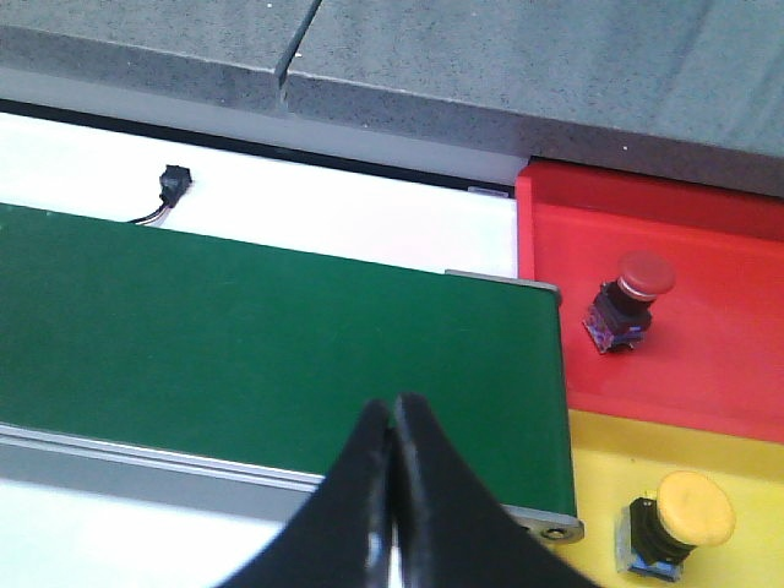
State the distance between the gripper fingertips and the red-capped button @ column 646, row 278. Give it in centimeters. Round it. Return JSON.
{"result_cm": 32}
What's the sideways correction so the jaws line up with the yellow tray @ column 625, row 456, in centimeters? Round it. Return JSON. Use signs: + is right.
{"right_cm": 15}
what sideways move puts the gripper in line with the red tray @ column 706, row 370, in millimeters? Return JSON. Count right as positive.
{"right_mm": 227}
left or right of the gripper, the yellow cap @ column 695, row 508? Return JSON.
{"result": "right"}
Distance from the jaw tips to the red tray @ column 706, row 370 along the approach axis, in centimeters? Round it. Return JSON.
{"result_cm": 28}
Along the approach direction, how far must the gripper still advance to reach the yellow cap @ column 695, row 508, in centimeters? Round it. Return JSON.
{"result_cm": 13}
